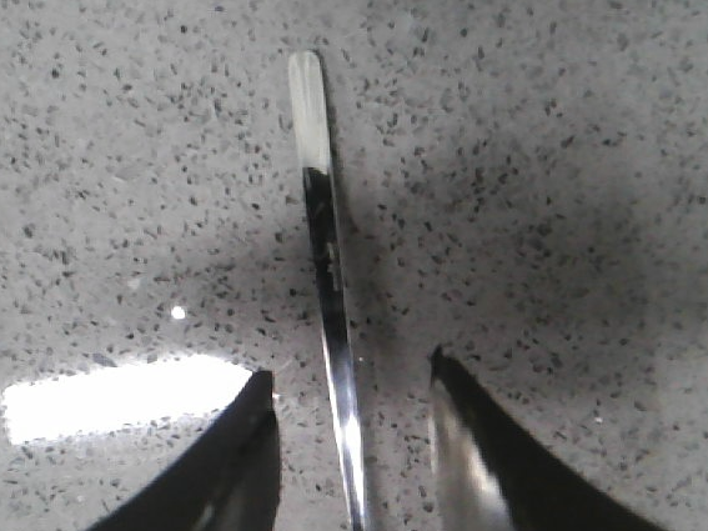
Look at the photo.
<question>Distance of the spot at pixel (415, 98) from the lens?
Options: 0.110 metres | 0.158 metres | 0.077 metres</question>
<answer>0.158 metres</answer>
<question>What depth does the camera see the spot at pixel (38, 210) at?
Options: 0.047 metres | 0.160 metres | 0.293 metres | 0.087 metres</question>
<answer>0.160 metres</answer>
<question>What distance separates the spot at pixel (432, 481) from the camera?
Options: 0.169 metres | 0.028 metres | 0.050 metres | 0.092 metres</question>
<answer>0.169 metres</answer>
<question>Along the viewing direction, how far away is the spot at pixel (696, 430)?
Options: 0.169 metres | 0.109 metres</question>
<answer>0.169 metres</answer>
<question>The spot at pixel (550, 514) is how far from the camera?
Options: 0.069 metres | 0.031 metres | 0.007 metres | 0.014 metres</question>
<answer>0.069 metres</answer>
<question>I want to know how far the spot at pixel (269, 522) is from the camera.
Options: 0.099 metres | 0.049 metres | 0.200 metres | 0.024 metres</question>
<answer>0.099 metres</answer>
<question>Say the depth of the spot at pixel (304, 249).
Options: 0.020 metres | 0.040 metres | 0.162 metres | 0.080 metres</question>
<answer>0.162 metres</answer>
